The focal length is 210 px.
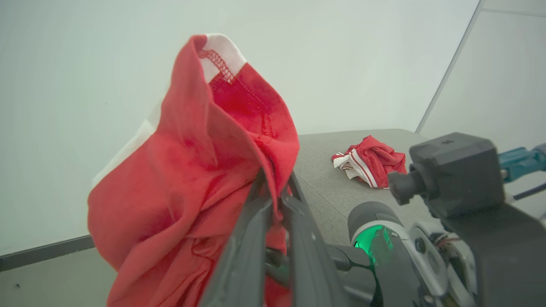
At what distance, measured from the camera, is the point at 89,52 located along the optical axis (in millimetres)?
394

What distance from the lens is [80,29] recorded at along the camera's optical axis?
1.215ft

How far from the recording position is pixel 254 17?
21.37 inches

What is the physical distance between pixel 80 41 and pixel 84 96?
0.107 m

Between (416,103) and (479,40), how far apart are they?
0.400 m

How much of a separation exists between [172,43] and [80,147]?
32.1 cm

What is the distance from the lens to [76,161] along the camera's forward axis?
1.533ft

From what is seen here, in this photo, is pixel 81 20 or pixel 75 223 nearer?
pixel 81 20

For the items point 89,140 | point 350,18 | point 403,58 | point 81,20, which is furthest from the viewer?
point 403,58

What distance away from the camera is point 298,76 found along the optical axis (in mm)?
723

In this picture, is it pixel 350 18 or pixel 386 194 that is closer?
pixel 386 194

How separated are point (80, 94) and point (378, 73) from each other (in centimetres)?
108.7

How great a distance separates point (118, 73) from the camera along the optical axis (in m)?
0.438

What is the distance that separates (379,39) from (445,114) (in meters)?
0.631

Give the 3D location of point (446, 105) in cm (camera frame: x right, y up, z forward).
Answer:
(94.9, 31.0, 110.8)

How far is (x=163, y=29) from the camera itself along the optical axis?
44.7cm

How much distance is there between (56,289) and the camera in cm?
46.7

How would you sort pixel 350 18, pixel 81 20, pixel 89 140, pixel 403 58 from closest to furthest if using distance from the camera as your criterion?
1. pixel 81 20
2. pixel 89 140
3. pixel 350 18
4. pixel 403 58

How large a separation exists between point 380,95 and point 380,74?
0.417 ft

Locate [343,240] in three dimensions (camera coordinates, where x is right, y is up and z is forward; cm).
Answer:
(15.0, -16.8, 44.2)

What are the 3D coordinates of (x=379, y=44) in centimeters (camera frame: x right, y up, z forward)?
(45.2, 50.1, 86.8)

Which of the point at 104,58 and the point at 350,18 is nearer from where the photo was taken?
the point at 104,58

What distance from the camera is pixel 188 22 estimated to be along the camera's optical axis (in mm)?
466
